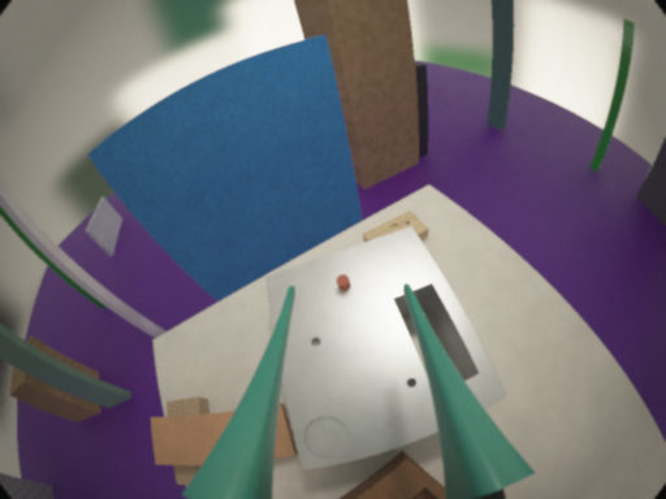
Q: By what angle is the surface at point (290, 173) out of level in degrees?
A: ~90 deg
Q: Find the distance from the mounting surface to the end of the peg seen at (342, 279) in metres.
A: ~0.012m
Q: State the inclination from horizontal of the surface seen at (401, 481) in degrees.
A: ~0 deg
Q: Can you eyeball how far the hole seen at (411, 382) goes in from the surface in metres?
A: ~0.017m
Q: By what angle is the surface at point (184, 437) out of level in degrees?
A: ~11 deg
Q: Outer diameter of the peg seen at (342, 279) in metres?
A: ~0.013m
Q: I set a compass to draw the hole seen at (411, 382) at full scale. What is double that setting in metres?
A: ~0.008m
